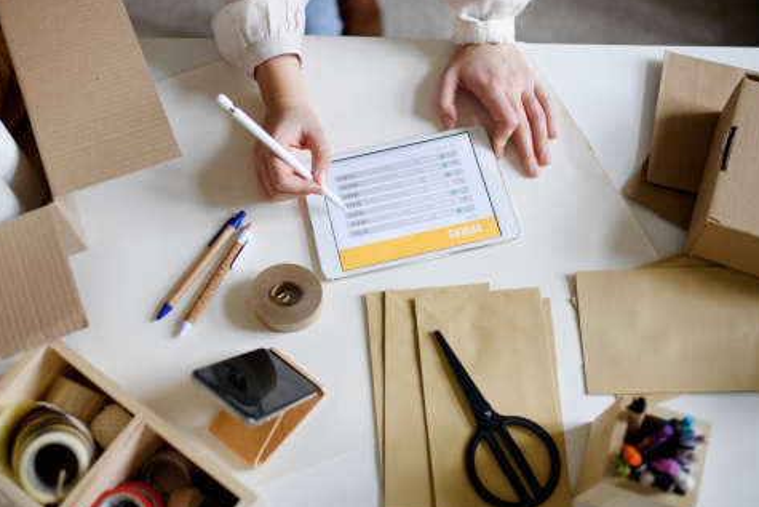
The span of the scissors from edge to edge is 8 cm.
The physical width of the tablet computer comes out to 13 cm.
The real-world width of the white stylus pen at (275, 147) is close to 1 cm.
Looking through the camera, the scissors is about 68 cm away.
